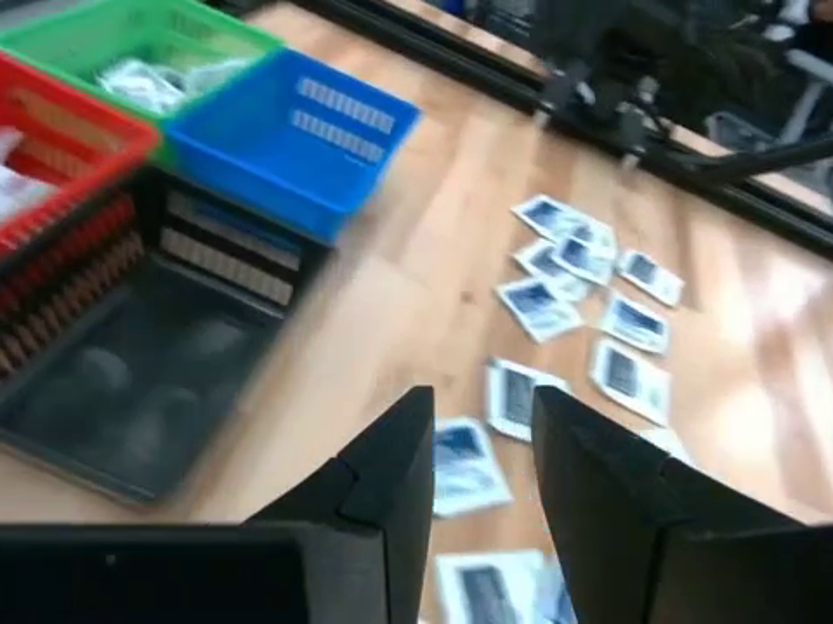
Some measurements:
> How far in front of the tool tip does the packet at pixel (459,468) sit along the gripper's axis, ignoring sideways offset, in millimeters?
147mm
